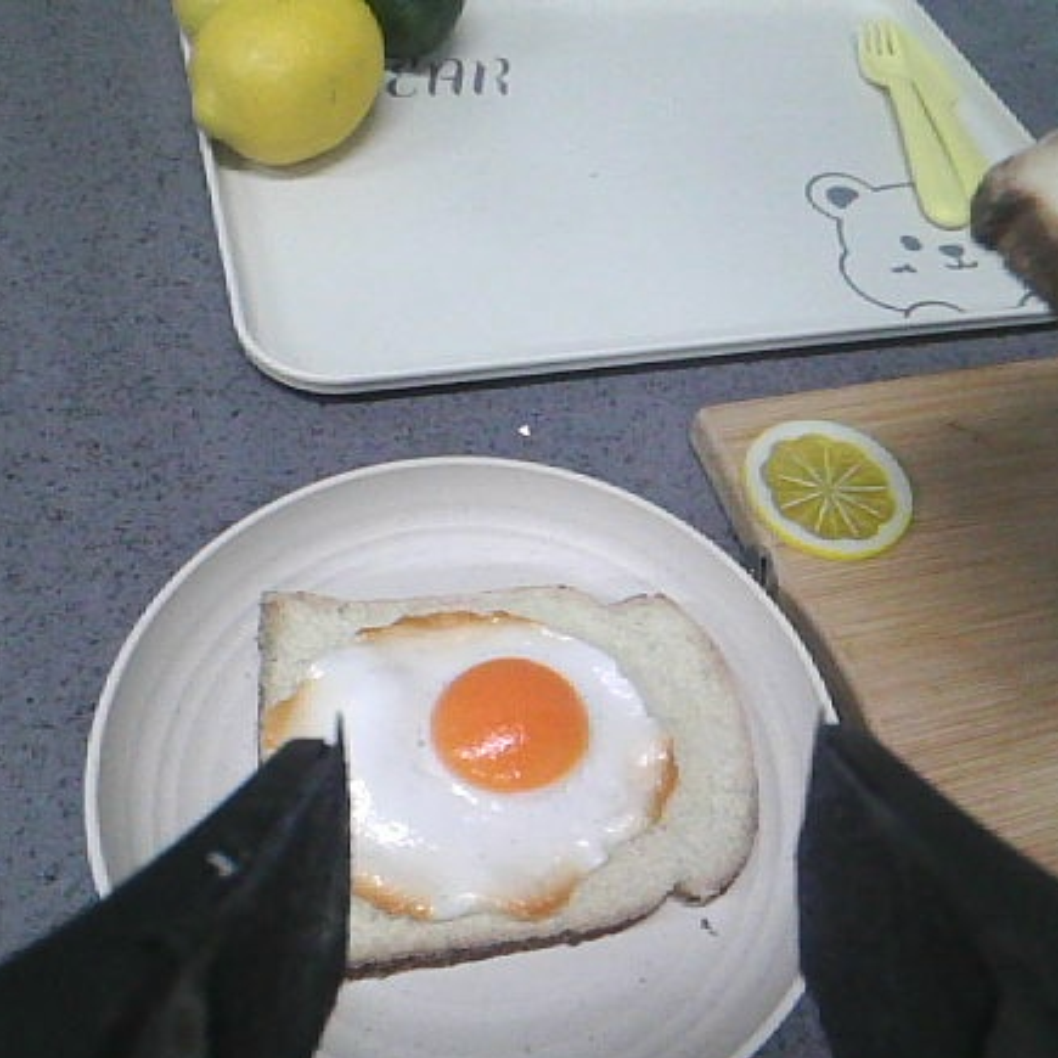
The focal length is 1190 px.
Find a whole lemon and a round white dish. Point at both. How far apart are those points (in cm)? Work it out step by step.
Whole lemon: at (285, 71), depth ~ 44.4 cm
Round white dish: at (550, 1051), depth ~ 29.0 cm
Offset in the image plane ~ 31.2 cm
Depth offset = 44.4 - 29.0 = 15.4 cm
Straight-line distance = sqrt(offset in the image plane**2 + depth offset**2) = sqrt(31.2**2 + 15.4**2) = 34.8 cm
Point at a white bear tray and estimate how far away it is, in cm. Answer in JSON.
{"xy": [614, 181], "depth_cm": 51.3}
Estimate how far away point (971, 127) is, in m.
0.575
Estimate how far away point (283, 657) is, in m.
0.325
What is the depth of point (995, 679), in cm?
36.3
